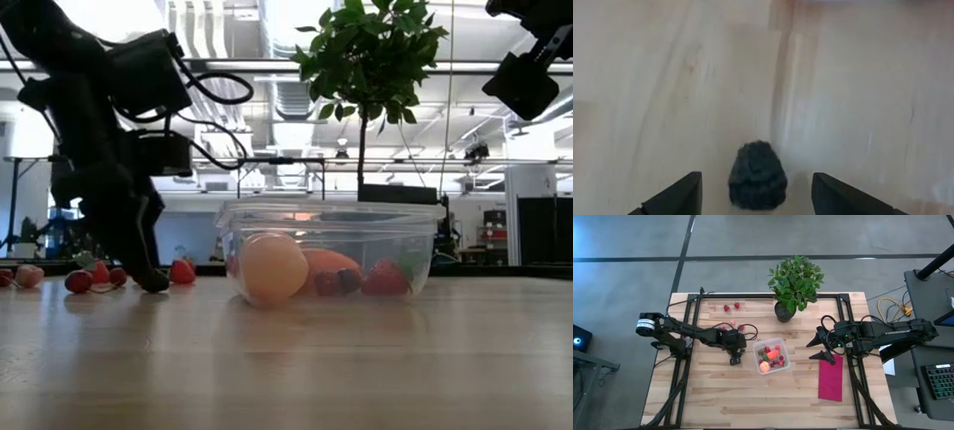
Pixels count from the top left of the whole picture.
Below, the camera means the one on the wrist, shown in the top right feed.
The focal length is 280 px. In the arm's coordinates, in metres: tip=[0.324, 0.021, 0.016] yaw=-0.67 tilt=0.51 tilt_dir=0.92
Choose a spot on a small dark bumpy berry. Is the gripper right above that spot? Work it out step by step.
Small dark bumpy berry: at (758, 176)
Where the gripper would land: (758, 184)
Offset right in the image ~ 0.000 m
Offset up in the image ~ 0.003 m
Image right, in the arm's axes = (cos(yaw), sin(yaw)) = (cos(-0.67), sin(-0.67)) = (0.784, -0.621)
Image up, in the arm's axes = (-sin(yaw), cos(yaw)) = (0.621, 0.784)
Move = offset right * image right + offset up * image up = 0.000 * (0.784, -0.621) + 0.003 * (0.621, 0.784) = (0.002, 0.002) m
Target = tip + move = (0.324, 0.021) + (0.002, 0.002) = (0.326, 0.023) m
Length of the move = sqrt(0.002**2 + 0.002**2) = 0.003 m
Lined up (within 0.02 m)? 0.003 < 0.02, so yes
